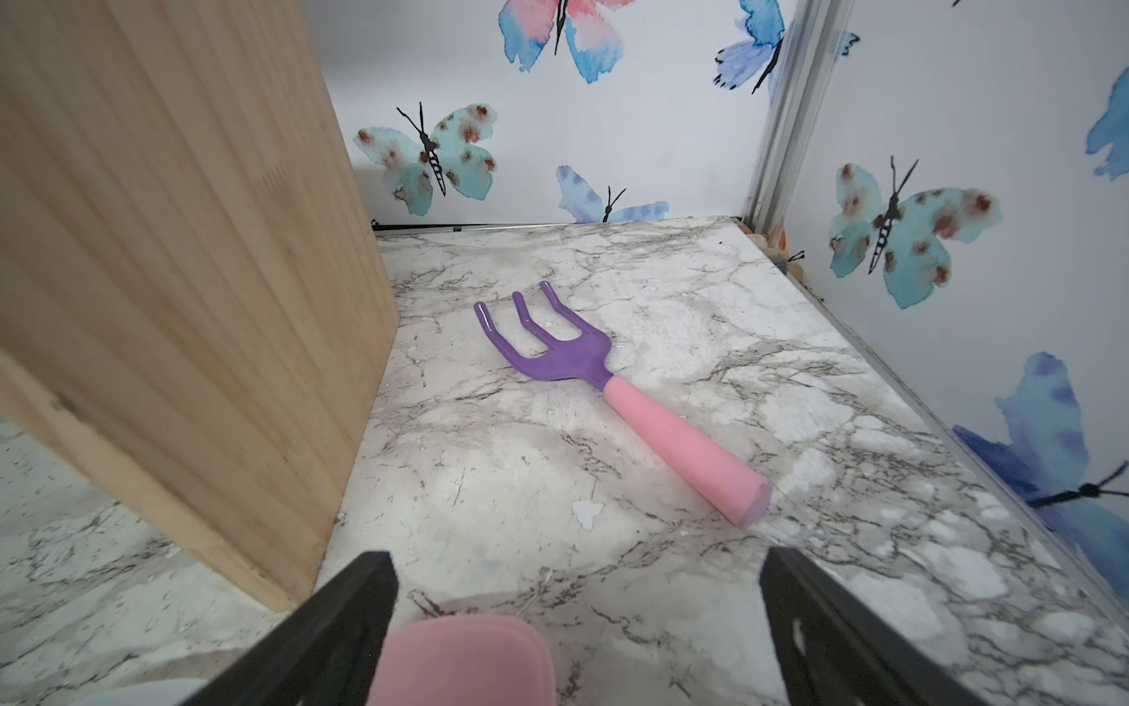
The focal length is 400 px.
Give your best guess for how wide the pink handle is. No need to be exact. -> 2 cm
